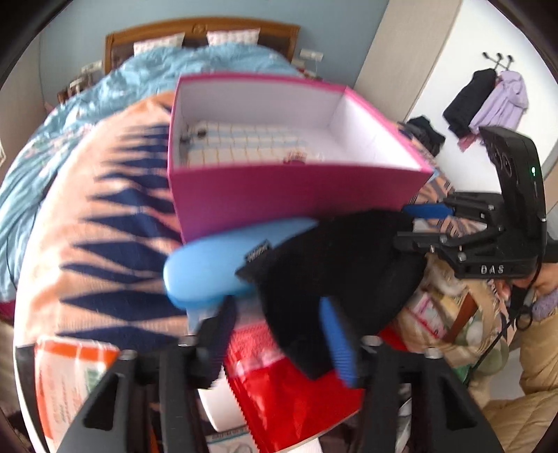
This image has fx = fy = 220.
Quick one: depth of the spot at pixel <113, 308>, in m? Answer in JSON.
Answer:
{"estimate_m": 0.150}
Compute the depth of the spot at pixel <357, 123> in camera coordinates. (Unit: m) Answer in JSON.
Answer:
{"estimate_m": 0.313}
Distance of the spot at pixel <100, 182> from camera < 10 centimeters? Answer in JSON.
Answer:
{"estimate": false}
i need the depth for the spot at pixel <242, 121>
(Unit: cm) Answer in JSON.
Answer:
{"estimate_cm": 32.5}
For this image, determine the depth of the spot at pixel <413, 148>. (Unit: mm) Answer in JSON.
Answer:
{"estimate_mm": 232}
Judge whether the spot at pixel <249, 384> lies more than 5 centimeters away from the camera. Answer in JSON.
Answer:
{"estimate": true}
